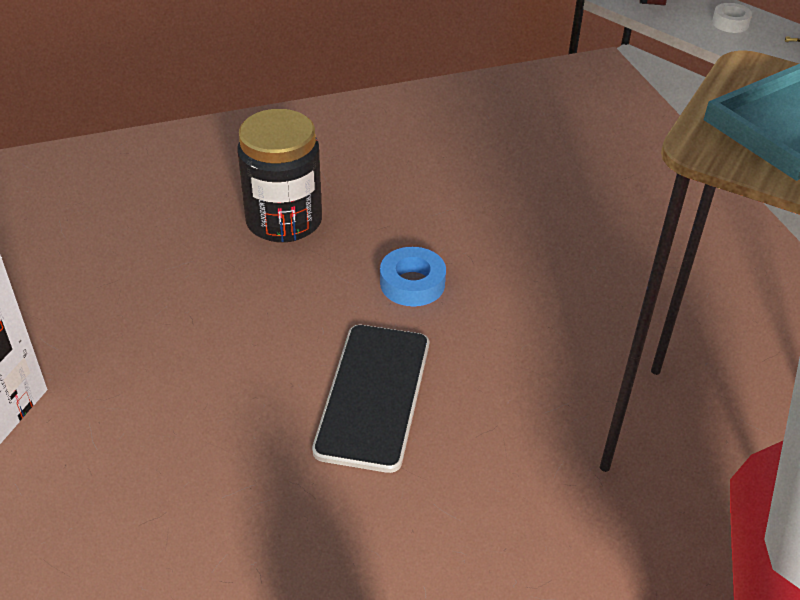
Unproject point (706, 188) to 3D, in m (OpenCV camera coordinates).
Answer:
(0.218, -0.079, 0.709)

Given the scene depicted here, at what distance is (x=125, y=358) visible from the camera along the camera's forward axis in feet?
2.780

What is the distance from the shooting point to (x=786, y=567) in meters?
0.463

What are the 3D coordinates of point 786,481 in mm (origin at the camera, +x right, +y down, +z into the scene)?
(171, 80, 440)

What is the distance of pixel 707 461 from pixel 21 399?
1.784 feet

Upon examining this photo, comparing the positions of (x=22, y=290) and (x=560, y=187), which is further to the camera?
(x=560, y=187)

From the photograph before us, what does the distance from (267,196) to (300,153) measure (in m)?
0.053

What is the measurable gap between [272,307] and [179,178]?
0.219 m

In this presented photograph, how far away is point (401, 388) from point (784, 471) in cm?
41.2

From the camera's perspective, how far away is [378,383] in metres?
0.822

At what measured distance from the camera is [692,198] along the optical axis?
1020mm

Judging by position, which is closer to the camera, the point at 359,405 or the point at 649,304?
the point at 649,304

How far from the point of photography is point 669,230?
60.2 centimetres

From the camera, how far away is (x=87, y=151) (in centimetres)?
105.9

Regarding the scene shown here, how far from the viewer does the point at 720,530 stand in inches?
28.97

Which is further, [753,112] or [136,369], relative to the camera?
[136,369]

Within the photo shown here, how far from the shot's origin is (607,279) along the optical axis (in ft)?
3.051
